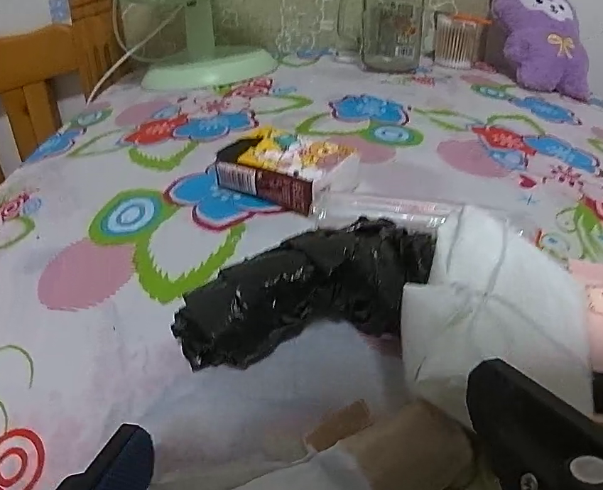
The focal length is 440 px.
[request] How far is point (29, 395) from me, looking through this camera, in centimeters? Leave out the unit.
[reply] 14.3
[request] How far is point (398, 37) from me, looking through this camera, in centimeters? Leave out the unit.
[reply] 47.2
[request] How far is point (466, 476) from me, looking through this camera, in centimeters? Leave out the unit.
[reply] 11.5
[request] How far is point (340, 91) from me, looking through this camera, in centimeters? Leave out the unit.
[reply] 43.0
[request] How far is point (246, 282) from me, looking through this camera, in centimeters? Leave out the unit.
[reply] 14.6
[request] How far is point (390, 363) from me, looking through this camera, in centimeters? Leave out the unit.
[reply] 15.3
